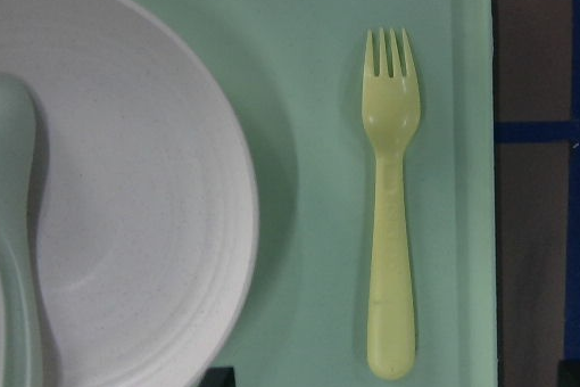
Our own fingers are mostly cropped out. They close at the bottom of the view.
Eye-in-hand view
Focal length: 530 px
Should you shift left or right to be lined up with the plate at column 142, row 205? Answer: left
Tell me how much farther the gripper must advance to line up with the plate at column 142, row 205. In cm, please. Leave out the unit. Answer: 7.1
